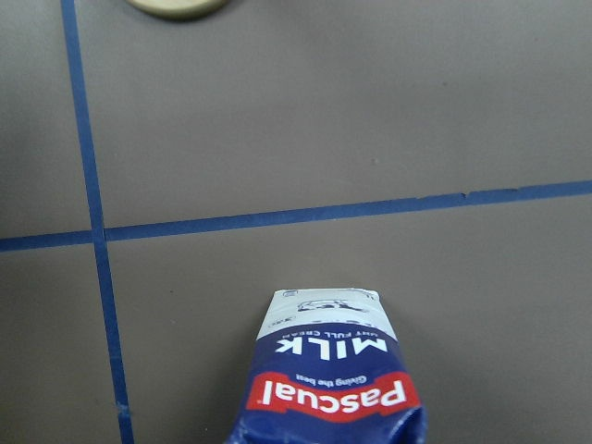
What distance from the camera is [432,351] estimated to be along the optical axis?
31.2 centimetres

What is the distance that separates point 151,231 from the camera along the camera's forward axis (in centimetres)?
31.5

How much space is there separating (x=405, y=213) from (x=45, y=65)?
0.917 ft

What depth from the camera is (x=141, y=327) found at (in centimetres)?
32.2

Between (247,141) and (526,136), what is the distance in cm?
19.4

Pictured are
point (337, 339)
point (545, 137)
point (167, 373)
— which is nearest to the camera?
point (337, 339)

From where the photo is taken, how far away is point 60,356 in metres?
0.327

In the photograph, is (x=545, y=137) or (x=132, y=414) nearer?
(x=545, y=137)

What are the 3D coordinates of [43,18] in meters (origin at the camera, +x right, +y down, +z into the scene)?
(-0.181, -0.148, 0.307)

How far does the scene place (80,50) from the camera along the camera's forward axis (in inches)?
12.10

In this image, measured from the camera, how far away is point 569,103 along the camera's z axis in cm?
29.3

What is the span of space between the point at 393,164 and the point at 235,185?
0.371 feet

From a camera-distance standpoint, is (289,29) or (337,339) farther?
(289,29)

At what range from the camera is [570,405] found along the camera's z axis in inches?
12.19

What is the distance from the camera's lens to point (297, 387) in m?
0.153

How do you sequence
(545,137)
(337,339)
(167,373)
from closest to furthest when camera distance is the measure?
(337,339) → (545,137) → (167,373)

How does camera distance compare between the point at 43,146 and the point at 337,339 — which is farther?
the point at 43,146

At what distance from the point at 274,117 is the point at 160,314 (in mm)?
166

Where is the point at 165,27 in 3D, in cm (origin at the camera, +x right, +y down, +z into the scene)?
(-9.3, -13.9, 30.3)

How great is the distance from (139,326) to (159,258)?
0.054 metres

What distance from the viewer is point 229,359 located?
0.320 metres

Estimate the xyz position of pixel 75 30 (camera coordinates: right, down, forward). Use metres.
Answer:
(-0.158, -0.138, 0.306)

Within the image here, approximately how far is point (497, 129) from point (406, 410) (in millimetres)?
228
